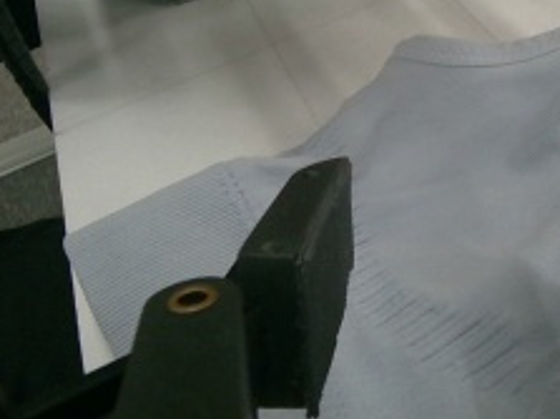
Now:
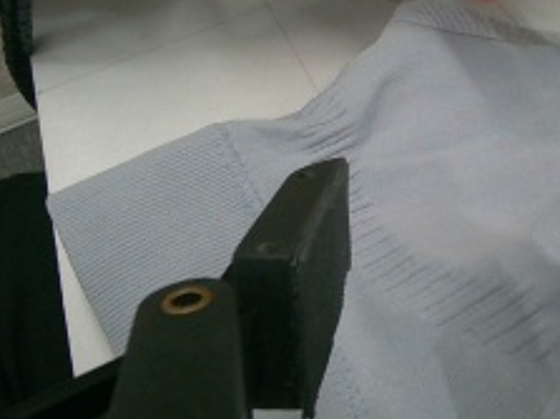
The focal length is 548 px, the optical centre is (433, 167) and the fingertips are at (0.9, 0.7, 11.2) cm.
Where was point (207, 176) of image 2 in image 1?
[214, 214]
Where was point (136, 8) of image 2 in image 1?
[147, 51]
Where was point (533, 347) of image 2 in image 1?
[509, 382]
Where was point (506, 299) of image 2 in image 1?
[485, 333]
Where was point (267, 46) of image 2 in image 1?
[271, 85]
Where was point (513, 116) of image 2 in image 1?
[504, 144]
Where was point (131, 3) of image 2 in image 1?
[142, 46]
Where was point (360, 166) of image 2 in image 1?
[358, 202]
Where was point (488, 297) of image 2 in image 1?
[469, 331]
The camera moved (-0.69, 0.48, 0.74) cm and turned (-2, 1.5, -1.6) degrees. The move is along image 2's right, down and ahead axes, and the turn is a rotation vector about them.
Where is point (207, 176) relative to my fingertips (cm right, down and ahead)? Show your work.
Match in image 1: (214, 214)
Lens distortion: small
Corrected for the turn = (214, 214) rotated by (2, -1.5, 1.6) degrees = (197, 189)
Shift in y = 189 − 176 = 13 px
Pixels from centre = 189 − 167 = 22 px
Depth = (focal length × move down − pixels from centre × move ahead) / shift = (548 × 0.48 − 22 × 0.74) / 13 = (263.04 − 16.28) / 13 = 246.76 / 13 = 19.0 cm
Right of the camera = (x − centre x) × depth / focal length = (207 − 433) × 19.0 / 548 = -7.8 cm
Down from the camera = (y − centre y) × depth / focal length = (176 − 167) × 19.0 / 548 = 0.3 cm
Offset = (right, down, depth) − fingertips = (-7.8, 0.3, 19.0) − (0.9, 0.7, 11.2) = (-8.7, -0.4, 7.8) cm
Between the fingers? no
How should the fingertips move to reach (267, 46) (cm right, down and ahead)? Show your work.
Match in image 1: (271, 85)
Lens distortion: small
Corrected for the turn = (271, 85) rotated by (2, -1.5, 1.6) degrees = (257, 60)
Shift in y = 60 − 46 = 14 px
Pixels from centre = 60 − 167 = -107 px
Depth = (focal length × move down − pixels from centre × move ahead) / shift = (548 × 0.48 − (-107) × 0.74) / 14 = (263.04 − (-79.18)) / 14 = 342.22 / 14 = 24.4 cm
Right of the camera = (x − centre x) × depth / focal length = (267 − 433) × 24.4 / 548 = -7.4 cm
Down from the camera = (y − centre y) × depth / focal length = (46 − 167) × 24.4 / 548 = -5.4 cm
Offset = (right, down, depth) − fingertips = (-7.4, -5.4, 24.4) − (0.9, 0.7, 11.2) = (-8.3, -6.1, 13.2) cm
Between the fingers? no
